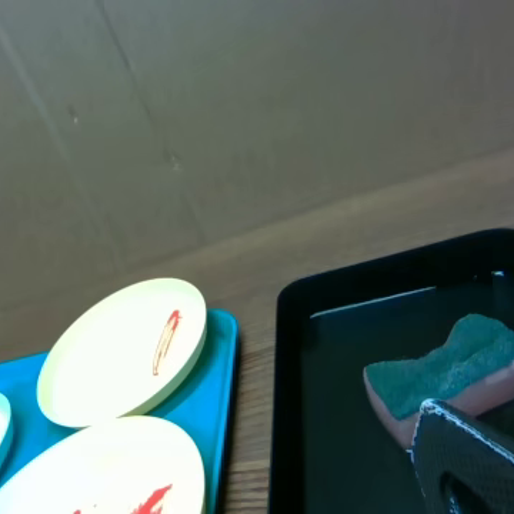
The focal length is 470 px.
With the picture turned half a revolution, where would the gripper lie relative to the dark green sponge, left or right? Right
Which border of the image, left or right, is nearer to the dark green sponge? Right
